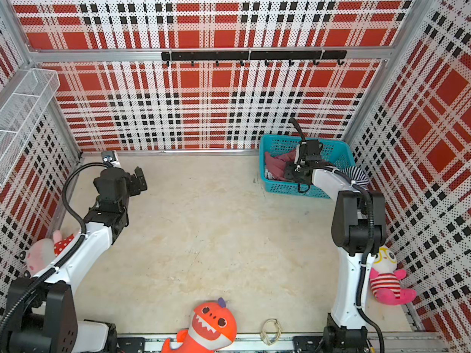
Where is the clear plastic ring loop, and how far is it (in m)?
(272, 319), 0.797 m
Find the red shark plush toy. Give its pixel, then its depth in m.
(215, 319), 0.722 m
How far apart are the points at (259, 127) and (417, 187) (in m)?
0.59
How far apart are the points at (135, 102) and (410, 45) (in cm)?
94.2
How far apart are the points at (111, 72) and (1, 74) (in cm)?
32.3
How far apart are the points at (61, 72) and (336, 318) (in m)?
1.12
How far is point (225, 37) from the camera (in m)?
0.90
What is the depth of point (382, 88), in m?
0.99
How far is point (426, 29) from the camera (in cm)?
81.1
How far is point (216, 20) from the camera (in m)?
0.85
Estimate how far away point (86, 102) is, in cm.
107.7
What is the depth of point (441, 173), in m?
0.76
